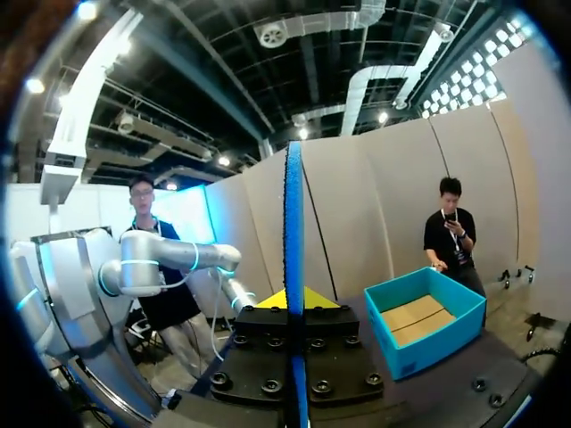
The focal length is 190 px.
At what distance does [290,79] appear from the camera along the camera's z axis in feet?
12.92

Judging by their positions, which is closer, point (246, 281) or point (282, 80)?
point (246, 281)

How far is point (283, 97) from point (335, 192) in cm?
445.1

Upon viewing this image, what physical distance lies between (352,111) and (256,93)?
2.86m

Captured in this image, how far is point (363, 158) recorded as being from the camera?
1711mm

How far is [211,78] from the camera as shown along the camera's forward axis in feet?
8.70

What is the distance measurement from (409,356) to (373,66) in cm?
480.2

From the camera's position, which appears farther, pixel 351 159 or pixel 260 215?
pixel 260 215

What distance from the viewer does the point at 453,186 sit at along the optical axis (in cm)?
105.8

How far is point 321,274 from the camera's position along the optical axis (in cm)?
168.4

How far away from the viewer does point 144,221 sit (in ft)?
2.68

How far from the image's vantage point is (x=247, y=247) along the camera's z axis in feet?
6.79

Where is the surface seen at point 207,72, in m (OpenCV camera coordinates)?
(-1.731, -2.798, 2.449)

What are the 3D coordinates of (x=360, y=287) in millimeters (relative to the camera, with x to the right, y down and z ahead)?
(623, 680, 1713)

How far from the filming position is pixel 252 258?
81.70 inches

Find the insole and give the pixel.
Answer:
[293,224]

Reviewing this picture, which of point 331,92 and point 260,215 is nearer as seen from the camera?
point 260,215

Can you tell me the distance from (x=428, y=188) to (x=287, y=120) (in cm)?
530.1
